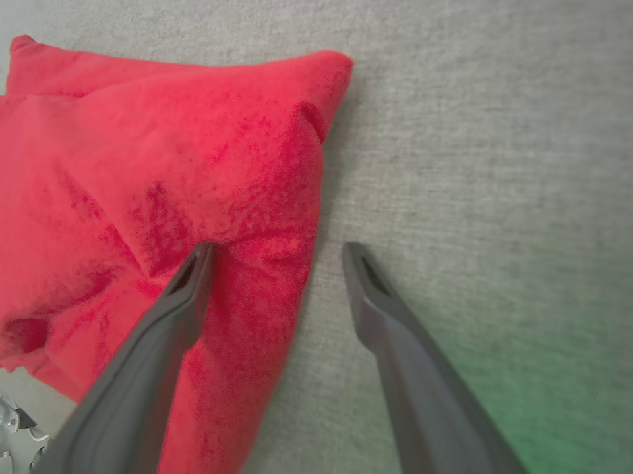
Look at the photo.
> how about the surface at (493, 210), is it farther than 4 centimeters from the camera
yep
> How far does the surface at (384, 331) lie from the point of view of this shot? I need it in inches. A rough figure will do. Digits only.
3
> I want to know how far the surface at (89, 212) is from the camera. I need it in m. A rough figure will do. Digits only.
0.11
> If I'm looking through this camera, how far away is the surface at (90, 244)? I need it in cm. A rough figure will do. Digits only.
11
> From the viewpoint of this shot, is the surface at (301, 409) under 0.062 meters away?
nope
